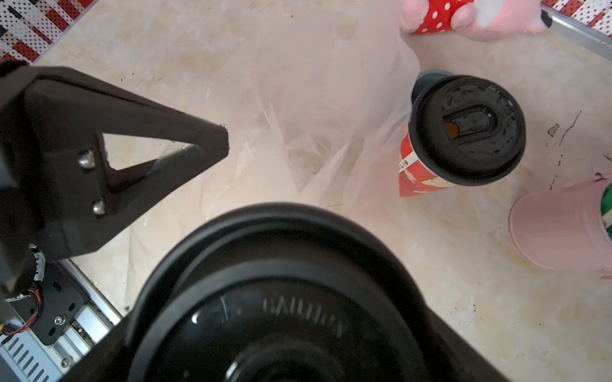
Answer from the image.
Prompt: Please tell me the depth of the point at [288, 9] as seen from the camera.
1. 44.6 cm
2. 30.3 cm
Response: 1

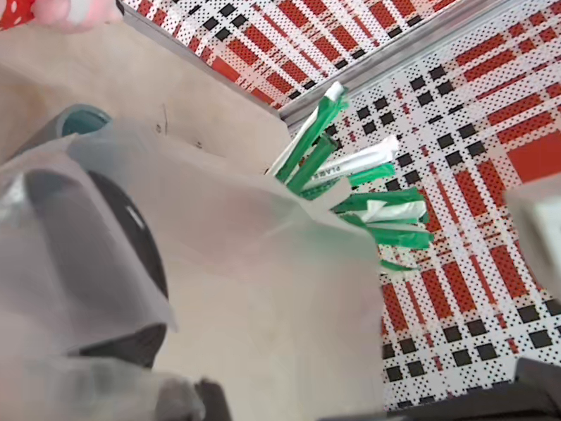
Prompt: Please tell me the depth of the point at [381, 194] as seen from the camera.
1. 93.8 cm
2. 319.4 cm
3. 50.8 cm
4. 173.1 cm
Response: 3

